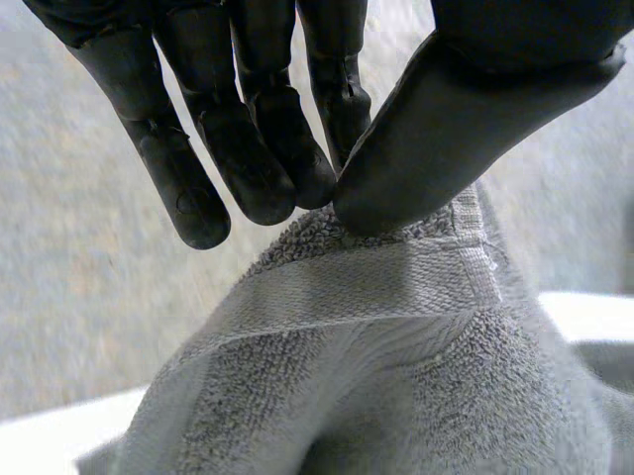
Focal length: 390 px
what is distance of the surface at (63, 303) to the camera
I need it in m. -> Somewhere near 0.467 meters.
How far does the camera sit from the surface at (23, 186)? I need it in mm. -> About 452 millimeters from the camera.
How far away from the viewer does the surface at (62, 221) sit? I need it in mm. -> The camera is 470 millimeters from the surface at (62, 221).
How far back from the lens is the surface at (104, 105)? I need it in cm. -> Maybe 49.8 centimeters.
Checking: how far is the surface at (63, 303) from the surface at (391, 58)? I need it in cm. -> Around 68.5 centimeters, point to point.
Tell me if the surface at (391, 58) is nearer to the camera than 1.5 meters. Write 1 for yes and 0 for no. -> 1
